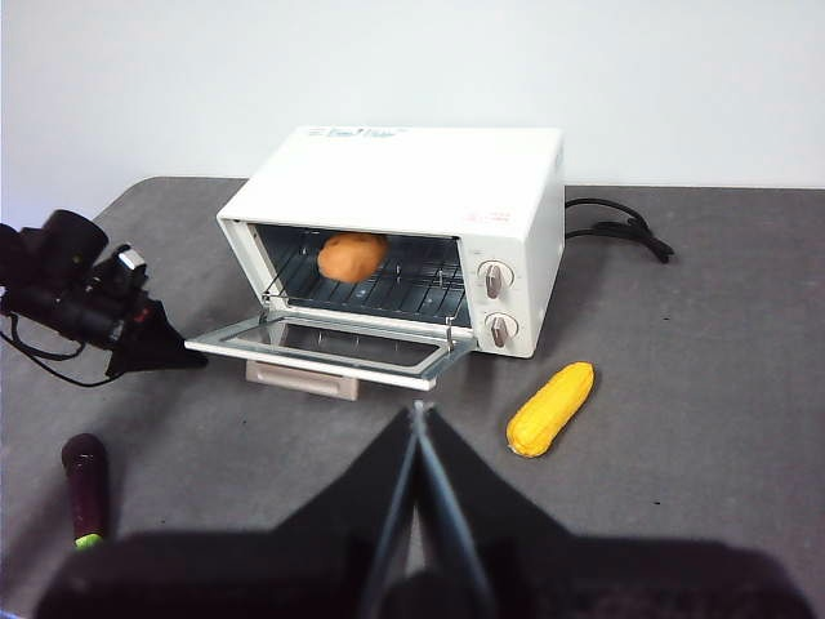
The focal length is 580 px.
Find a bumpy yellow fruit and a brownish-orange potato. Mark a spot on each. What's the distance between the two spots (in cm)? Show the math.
Bumpy yellow fruit: pixel (539, 419), depth ~ 58.9 cm
Brownish-orange potato: pixel (351, 257), depth ~ 64.0 cm
Offset in the image plane ~ 26.0 cm
Depth offset = 64.0 - 58.9 = 5.1 cm
Total distance = sqrt(offset in the image plane**2 + depth offset**2) = sqrt(26.0**2 + 5.1**2) = 26.5 cm
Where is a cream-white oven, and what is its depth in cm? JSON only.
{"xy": [465, 203], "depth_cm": 59.6}
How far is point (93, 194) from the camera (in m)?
1.268
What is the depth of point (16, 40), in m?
1.042
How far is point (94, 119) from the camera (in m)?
1.123
